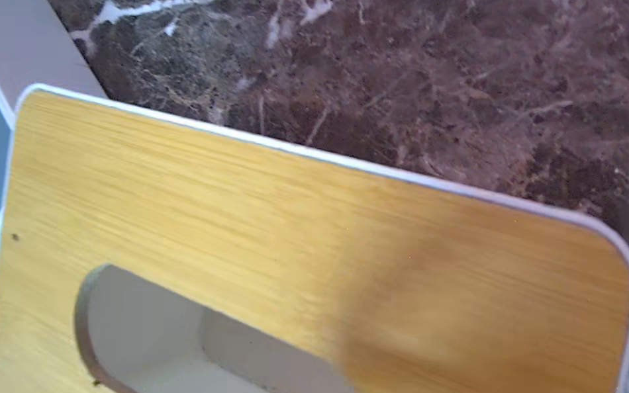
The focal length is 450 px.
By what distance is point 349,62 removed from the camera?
21.9cm

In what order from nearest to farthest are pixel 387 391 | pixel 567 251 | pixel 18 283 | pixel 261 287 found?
pixel 567 251 → pixel 387 391 → pixel 261 287 → pixel 18 283

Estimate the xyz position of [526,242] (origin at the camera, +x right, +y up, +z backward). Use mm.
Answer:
(43, -9, -82)

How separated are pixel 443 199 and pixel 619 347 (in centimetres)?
4.4

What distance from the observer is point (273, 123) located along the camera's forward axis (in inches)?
9.71

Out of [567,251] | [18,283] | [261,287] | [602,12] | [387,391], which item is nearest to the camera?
[567,251]

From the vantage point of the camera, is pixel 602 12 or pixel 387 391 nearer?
pixel 387 391

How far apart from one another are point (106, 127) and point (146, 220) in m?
0.032

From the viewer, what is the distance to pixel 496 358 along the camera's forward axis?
85 millimetres

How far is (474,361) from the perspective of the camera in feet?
0.288

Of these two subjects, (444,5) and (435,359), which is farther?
(444,5)

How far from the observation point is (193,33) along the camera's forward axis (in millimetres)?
283

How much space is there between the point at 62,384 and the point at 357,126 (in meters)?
0.140

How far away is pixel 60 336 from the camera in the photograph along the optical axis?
6.74 inches

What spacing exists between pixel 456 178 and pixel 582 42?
0.072 metres

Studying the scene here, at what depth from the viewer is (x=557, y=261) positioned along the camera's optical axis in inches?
3.09

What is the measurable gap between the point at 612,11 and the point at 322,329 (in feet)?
0.496

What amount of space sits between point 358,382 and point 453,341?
0.026m

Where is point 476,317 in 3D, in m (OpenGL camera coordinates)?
(0.034, -0.024, -0.088)

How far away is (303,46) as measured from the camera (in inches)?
9.27

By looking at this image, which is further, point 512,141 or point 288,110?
point 288,110

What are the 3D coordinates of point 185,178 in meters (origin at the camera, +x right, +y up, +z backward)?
(-0.033, 0.005, -0.138)

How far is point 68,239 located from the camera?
168mm
